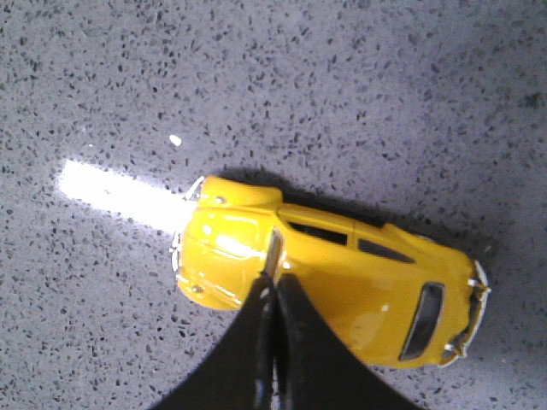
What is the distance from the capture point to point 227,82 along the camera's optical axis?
0.544 ft

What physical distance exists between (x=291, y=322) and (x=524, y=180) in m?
0.114

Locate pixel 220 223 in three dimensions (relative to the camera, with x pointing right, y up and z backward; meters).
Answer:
(-0.019, -0.009, -0.139)

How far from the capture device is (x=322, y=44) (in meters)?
0.159

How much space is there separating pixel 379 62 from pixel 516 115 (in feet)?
0.173

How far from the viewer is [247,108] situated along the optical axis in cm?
16.6

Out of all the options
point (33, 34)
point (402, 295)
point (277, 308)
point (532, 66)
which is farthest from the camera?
point (33, 34)

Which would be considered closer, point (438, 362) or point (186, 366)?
point (438, 362)

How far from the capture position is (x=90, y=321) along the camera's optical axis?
0.603 feet

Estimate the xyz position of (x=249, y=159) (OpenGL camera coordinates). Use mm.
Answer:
(-11, 15, -167)

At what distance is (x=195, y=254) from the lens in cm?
14.2

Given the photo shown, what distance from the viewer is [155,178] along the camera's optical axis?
0.569 feet

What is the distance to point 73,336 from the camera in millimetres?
186

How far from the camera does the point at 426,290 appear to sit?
13.1 cm

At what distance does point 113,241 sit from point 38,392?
0.081 meters

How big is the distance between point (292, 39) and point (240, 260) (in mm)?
86

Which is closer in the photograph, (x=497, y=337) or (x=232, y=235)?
(x=232, y=235)

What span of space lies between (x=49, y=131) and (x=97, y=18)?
0.051 m

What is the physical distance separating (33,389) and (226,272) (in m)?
0.125

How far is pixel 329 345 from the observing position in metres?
0.081

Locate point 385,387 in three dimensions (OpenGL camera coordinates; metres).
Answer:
(0.018, -0.031, -0.068)

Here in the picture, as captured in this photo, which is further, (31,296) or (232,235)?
(31,296)

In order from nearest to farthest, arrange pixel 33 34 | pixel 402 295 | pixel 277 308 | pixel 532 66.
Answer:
pixel 277 308
pixel 402 295
pixel 532 66
pixel 33 34
